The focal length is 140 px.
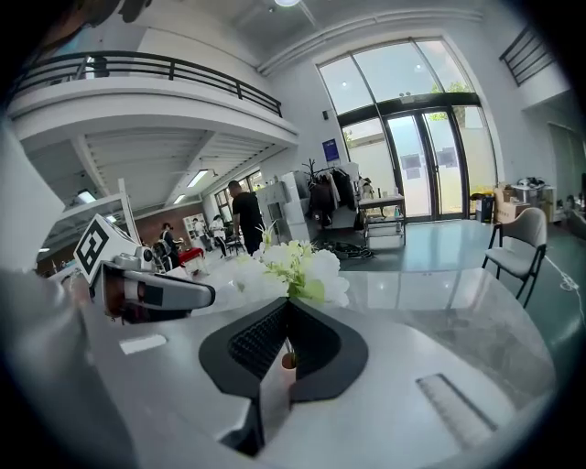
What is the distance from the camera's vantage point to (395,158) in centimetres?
233.8

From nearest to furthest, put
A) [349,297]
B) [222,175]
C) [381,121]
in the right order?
[349,297] < [381,121] < [222,175]

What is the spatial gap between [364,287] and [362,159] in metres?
3.253

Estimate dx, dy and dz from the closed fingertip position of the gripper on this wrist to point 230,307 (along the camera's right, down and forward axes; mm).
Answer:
(-234, 248, 378)

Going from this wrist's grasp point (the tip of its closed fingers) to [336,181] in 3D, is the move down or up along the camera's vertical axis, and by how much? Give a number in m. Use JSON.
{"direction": "up", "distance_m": 1.081}

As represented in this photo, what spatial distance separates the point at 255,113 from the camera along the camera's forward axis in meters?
1.878

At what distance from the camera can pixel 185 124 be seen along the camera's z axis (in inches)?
47.60

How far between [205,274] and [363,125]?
5.460 meters

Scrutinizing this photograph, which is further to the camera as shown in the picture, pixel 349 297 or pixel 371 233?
pixel 371 233

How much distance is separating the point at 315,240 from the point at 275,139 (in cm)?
237.1

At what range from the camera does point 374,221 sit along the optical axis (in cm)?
214.8

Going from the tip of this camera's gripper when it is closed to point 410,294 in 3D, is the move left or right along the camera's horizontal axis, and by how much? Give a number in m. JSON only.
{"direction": "right", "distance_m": 0.372}

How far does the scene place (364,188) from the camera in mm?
2463

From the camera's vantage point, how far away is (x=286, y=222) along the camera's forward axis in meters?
3.312

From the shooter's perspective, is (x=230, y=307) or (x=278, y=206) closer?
(x=230, y=307)

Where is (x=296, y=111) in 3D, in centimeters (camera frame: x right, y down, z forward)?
(12.4, -300.2, 283.8)

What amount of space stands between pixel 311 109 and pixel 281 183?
1972 millimetres

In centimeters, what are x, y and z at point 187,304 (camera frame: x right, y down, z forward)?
(-10.2, 7.2, 10.8)

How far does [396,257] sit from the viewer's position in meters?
1.693

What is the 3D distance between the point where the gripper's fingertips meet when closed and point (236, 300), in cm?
52.8

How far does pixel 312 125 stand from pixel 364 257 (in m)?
3.067

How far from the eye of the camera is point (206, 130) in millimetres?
1857

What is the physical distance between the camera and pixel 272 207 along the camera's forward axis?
132.81 inches

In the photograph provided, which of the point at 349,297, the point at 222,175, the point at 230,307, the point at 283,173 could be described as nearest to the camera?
the point at 349,297

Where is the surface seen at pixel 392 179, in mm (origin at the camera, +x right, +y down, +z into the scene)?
(2193, -1134, 2523)

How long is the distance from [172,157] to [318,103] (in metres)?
3.402

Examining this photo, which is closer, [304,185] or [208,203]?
[304,185]
